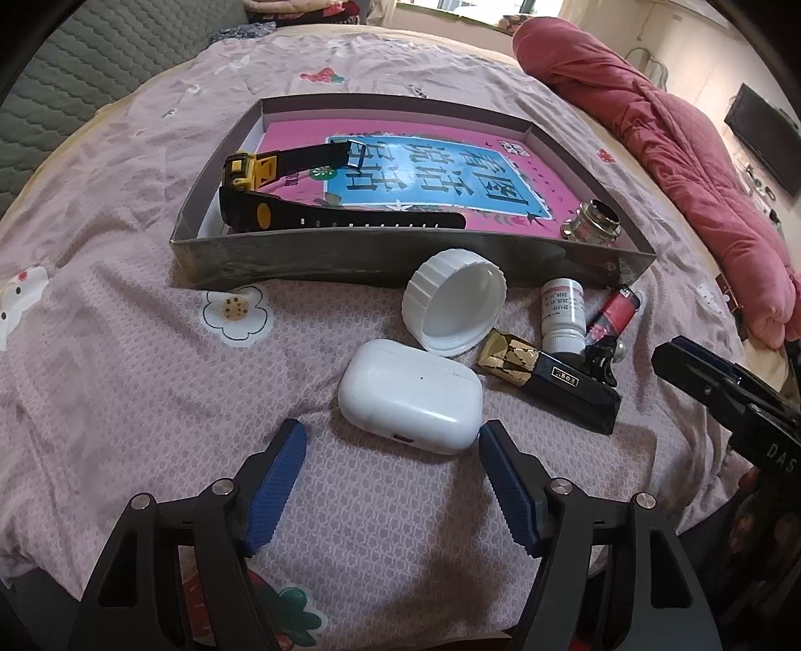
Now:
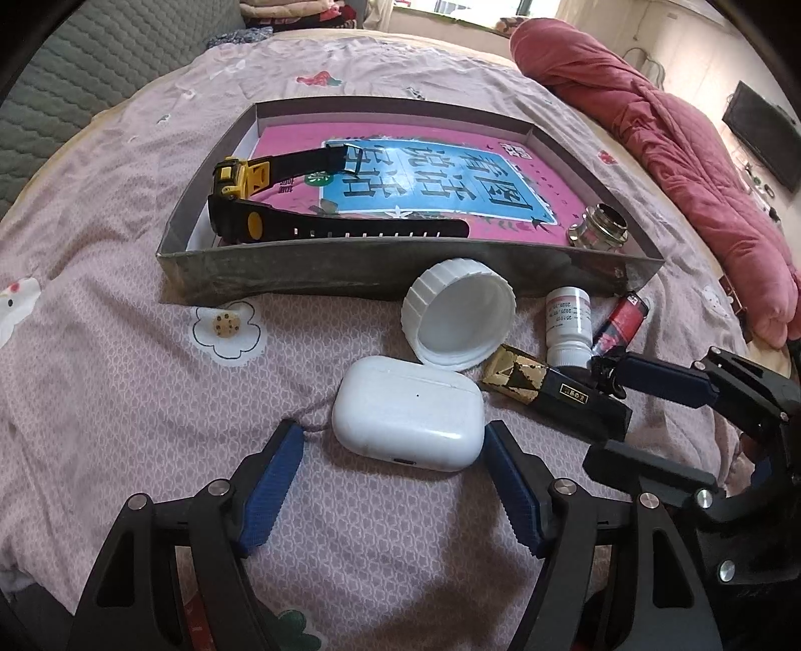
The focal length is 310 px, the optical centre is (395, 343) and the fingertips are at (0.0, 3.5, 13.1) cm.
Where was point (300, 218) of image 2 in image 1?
[307, 209]
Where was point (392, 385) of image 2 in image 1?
[394, 368]
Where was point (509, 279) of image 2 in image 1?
[503, 269]
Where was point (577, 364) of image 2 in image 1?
[571, 351]
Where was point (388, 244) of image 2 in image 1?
[389, 234]
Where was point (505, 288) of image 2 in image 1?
[499, 276]
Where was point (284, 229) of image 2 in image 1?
[291, 219]
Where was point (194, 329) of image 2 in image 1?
[205, 312]
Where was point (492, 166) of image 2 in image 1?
[490, 163]
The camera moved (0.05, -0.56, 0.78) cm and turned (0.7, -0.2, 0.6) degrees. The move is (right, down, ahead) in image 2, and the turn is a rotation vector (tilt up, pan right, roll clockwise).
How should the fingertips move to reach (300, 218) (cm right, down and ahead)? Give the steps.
In image 1: (307, 209)
Lens distortion: small
Without the rotation = (307, 209) rotated by (-0.7, 0.2, -0.6) degrees = (307, 215)
Disparity in x = 307 - 300 = 7 px, too small to triangulate
Depth ≈ 11.8 cm
Right of the camera ≈ -4.0 cm
Down from the camera ≈ -5.2 cm
Offset = (right, down, depth) - fingertips = (-4.0, -5.2, 11.8) - (0.0, 3.5, 13.1) = (-4.0, -8.7, -1.3) cm
Would closing now pinch that exact spot? no
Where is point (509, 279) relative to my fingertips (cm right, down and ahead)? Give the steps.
In image 1: (503, 269)
Lens distortion: small
Without the rotation = (503, 269) rotated by (-0.7, 0.2, -0.6) degrees = (503, 272)
Disparity in y = 272 - 279 = -7 px, too small to triangulate
Depth ≈ 14.6 cm
Right of the camera ≈ 5.7 cm
Down from the camera ≈ -3.2 cm
Offset = (right, down, depth) - fingertips = (5.7, -3.2, 14.6) - (0.0, 3.5, 13.1) = (5.7, -6.7, 1.5) cm
Would closing now pinch that exact spot? no
